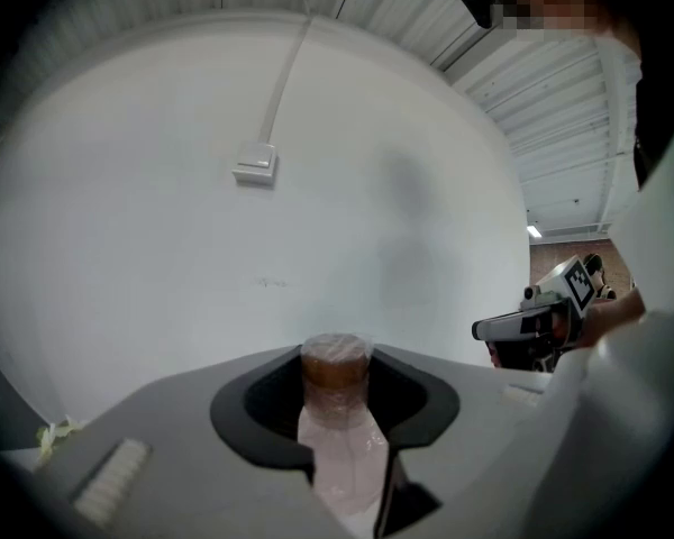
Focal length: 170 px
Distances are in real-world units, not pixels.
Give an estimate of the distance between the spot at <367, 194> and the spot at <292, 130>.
26.5 centimeters

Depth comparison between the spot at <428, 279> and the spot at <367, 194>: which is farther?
The spot at <428, 279>

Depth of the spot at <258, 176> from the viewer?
30.8 centimeters

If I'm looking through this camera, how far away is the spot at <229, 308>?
32.4 centimeters

